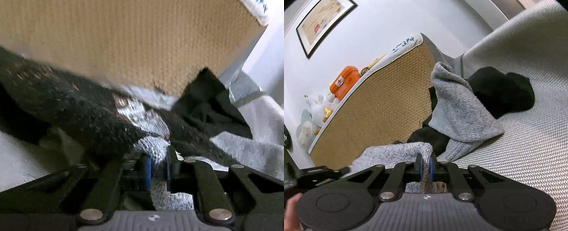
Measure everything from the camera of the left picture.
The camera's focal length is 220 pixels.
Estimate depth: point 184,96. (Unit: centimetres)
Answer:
roughly 60.4 cm
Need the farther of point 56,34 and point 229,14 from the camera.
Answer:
point 229,14
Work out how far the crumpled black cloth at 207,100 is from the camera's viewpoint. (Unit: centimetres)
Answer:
roughly 59.4 cm
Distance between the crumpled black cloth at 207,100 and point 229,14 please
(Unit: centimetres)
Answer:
roughly 25.3 cm
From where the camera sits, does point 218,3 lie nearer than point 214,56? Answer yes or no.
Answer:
yes
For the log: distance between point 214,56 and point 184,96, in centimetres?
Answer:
roughly 14.6 cm
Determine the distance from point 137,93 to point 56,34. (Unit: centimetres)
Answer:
roughly 24.1 cm
